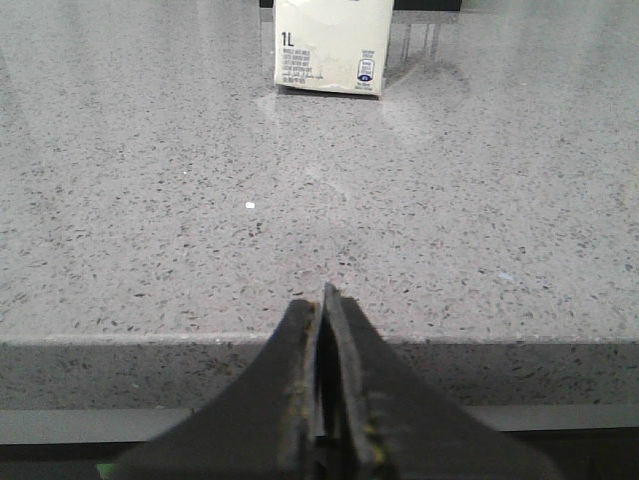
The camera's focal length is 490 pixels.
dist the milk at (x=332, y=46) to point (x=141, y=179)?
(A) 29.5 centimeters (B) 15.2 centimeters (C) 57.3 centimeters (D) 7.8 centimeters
(B) 15.2 centimeters
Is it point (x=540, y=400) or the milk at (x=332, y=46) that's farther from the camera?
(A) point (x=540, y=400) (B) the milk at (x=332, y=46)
(B) the milk at (x=332, y=46)
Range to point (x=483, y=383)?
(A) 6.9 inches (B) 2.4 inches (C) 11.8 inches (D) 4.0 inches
(A) 6.9 inches
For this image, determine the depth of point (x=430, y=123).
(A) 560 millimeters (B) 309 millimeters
(B) 309 millimeters
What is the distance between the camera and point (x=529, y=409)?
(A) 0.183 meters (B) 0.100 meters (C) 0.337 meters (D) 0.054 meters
(A) 0.183 meters
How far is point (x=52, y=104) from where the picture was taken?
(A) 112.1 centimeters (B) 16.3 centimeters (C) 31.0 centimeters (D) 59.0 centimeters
(C) 31.0 centimeters
